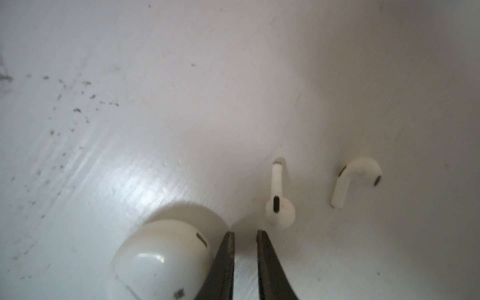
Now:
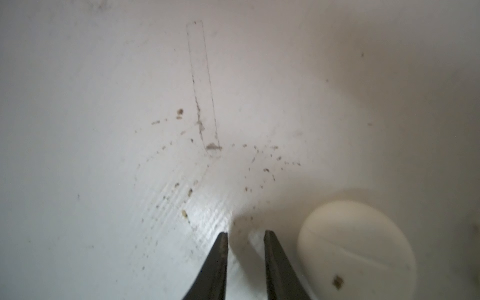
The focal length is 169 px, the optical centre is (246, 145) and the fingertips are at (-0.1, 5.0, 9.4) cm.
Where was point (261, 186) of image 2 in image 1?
[72, 129]
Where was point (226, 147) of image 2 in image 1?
[19, 79]
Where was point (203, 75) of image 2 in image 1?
out of view
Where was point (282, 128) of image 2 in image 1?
[96, 59]
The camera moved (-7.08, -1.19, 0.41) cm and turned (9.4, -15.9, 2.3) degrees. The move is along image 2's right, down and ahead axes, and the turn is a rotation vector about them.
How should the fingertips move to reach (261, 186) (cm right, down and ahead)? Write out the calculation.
Match in image 1: (72, 129)
Lens distortion: small
Corrected for the turn = (72, 129) rotated by (-9.4, 15.9, -2.3) degrees = (149, 162)
Disparity in x = 149 - 261 = -112 px
Pixels from centre = 149 - 246 = -97 px
Depth = (focal length × move right - pixels from centre × move ahead) / disparity = (169 × (-7.08) - (-97) × 0.41) / (-112) = (-1196.52 - (-39.77)) / (-112) = -1156.75 / (-112) = 10.3 cm
Right of the camera = (x - centre x) × depth / focal length = (261 - 246) × 10.3 / 169 = 0.9 cm
Down from the camera = (y - centre y) × depth / focal length = (186 - 145) × 10.3 / 169 = 2.5 cm
From the fingertips = (right, down, depth) - fingertips = (0.9, 2.5, 10.3) - (-0.1, 5.0, 9.4) = (1.0, -2.5, 0.9) cm
Is that point where the fingertips would close? no
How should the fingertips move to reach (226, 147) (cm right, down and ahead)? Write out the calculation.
Match in image 1: (19, 79)
Lens distortion: small
Corrected for the turn = (19, 79) rotated by (-9.4, 15.9, -2.3) degrees = (120, 127)
Disparity in x = 120 - 226 = -106 px
Pixels from centre = 120 - 246 = -126 px
Depth = (focal length × move right - pixels from centre × move ahead) / disparity = (169 × (-7.08) - (-126) × 0.41) / (-106) = (-1196.52 - (-51.66)) / (-106) = -1144.86 / (-106) = 10.8 cm
Right of the camera = (x - centre x) × depth / focal length = (226 - 246) × 10.8 / 169 = -1.3 cm
Down from the camera = (y - centre y) × depth / focal length = (147 - 145) × 10.8 / 169 = 0.1 cm
From the fingertips = (right, down, depth) - fingertips = (-1.3, 0.1, 10.8) - (-0.1, 5.0, 9.4) = (-1.2, -4.9, 1.4) cm
Is that point where the fingertips would close? no
